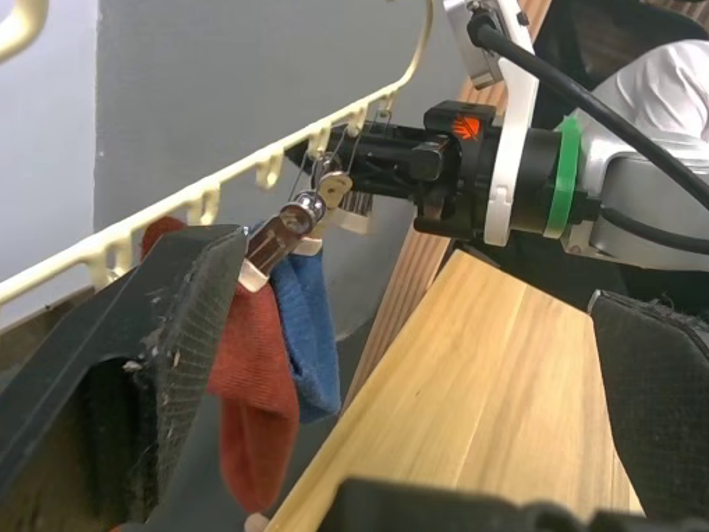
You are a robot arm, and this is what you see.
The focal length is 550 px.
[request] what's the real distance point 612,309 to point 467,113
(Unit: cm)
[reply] ~16 cm
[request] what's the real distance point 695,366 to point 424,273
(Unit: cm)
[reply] ~55 cm
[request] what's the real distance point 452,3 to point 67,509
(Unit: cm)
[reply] ~22 cm
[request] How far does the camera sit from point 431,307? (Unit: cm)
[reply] ~64 cm
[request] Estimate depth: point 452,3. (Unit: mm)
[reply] ~223 mm
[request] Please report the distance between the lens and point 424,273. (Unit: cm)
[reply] ~62 cm
